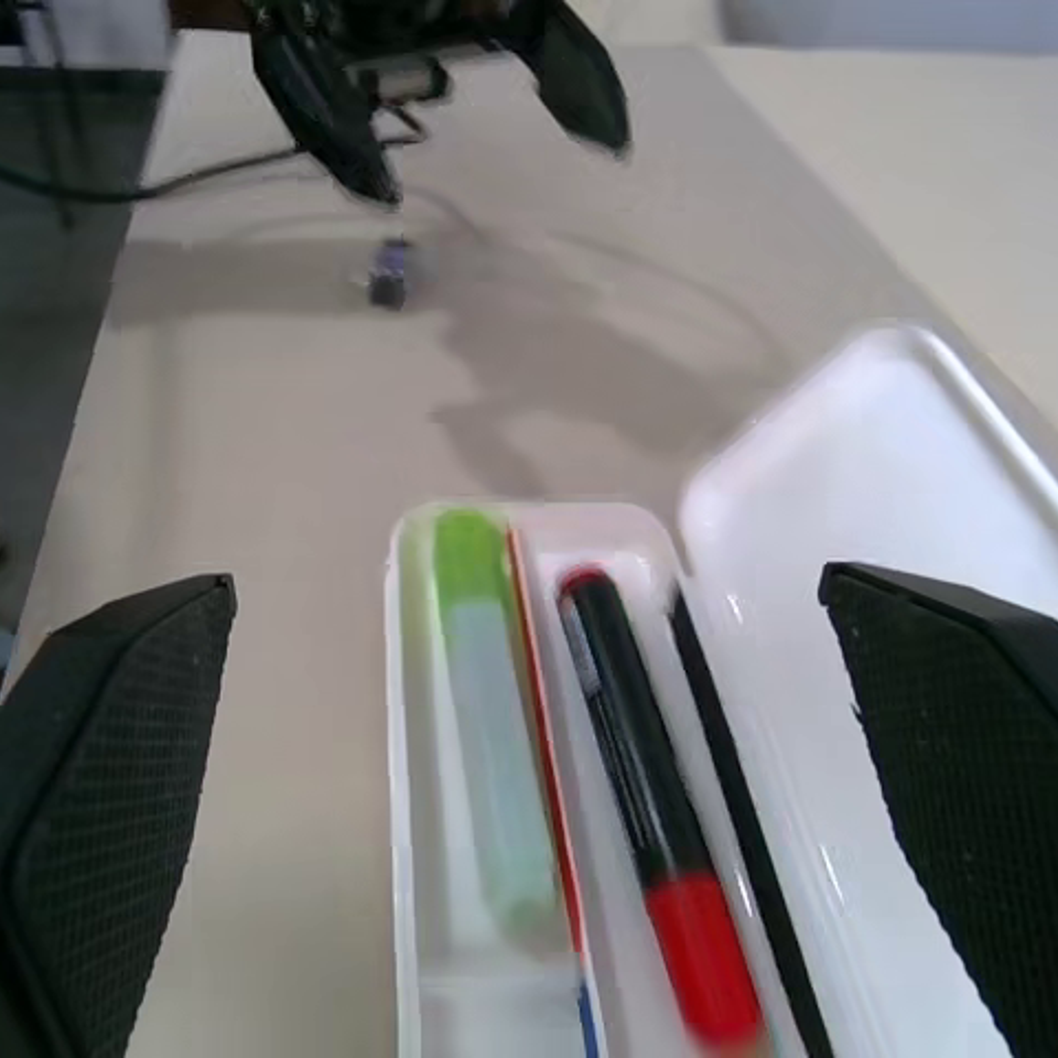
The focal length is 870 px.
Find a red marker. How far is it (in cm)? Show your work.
Location: (649, 814)
Endpoints: (624, 819), (687, 798)
Span in the image = sqrt((687 - 624)^2 + (819 - 798)^2) = 66 px
Real span ≈ 1.6 cm
Depth = focal length * real span / span in the image = 870 * 1.6 / 66 = 21.1 cm
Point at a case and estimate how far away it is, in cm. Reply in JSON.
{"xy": [433, 973], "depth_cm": 20.4}
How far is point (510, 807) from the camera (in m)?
0.219
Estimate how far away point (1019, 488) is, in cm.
20.9
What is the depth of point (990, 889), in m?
0.072
